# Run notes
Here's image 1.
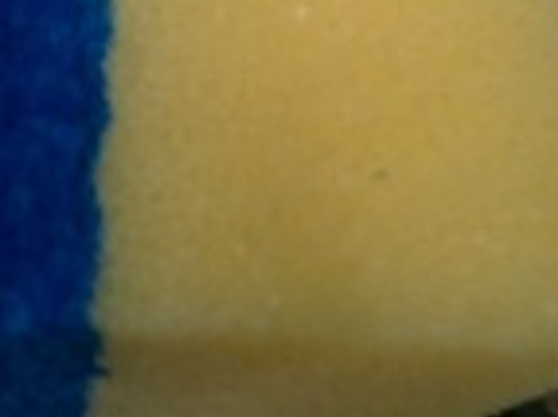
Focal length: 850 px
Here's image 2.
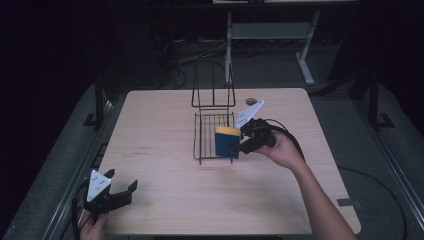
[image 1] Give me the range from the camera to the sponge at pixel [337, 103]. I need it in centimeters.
4.6 centimeters
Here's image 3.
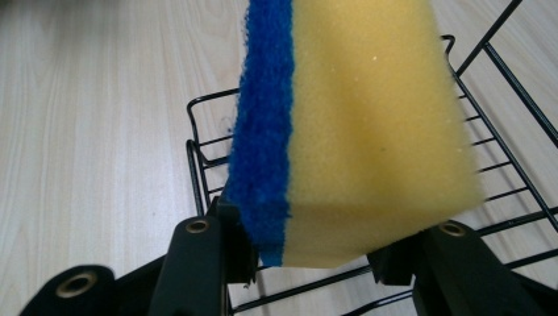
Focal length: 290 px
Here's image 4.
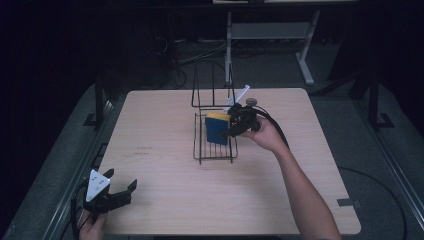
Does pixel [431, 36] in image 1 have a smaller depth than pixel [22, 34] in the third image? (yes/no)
yes
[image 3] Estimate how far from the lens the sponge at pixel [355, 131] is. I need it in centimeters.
4.4 centimeters
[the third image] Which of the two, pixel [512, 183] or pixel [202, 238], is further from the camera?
pixel [512, 183]
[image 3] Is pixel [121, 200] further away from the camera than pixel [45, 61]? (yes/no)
no
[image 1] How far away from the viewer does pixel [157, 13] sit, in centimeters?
4.5 centimeters
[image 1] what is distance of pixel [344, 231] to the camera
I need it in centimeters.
4.5 centimeters
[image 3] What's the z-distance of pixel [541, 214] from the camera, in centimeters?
19.5 centimeters
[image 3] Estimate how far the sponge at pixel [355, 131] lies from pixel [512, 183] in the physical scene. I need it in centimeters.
22.9 centimeters
